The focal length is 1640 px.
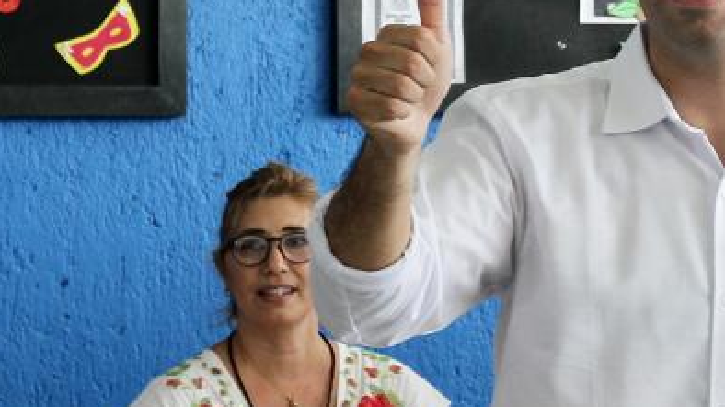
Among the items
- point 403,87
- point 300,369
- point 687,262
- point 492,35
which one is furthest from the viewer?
point 492,35

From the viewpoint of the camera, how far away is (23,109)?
2731mm

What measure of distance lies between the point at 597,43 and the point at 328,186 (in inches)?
23.6

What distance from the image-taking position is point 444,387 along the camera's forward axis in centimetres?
306

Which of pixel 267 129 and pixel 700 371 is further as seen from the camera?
pixel 267 129

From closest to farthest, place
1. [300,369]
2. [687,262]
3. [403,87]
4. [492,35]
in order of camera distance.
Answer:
1. [403,87]
2. [687,262]
3. [300,369]
4. [492,35]

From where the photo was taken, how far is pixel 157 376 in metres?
2.69

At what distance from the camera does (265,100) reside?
290cm

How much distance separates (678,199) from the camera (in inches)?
56.1

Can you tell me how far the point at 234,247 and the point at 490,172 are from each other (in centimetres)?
114

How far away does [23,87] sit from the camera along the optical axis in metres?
2.73

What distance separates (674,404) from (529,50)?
5.70ft

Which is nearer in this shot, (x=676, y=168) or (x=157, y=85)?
(x=676, y=168)

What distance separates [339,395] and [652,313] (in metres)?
1.17

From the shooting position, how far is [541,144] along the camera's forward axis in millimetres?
1421

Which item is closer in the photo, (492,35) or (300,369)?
(300,369)

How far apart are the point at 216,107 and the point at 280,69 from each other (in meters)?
0.14

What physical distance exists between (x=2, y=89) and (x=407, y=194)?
1619 mm

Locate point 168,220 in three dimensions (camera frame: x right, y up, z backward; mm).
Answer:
(-340, -29, -2855)

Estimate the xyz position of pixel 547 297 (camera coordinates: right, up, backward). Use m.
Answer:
(0.16, -0.08, -1.39)

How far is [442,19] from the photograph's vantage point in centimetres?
123

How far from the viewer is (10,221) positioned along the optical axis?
2762 millimetres

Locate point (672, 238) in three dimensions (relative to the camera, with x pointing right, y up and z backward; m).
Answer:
(0.26, -0.03, -1.41)
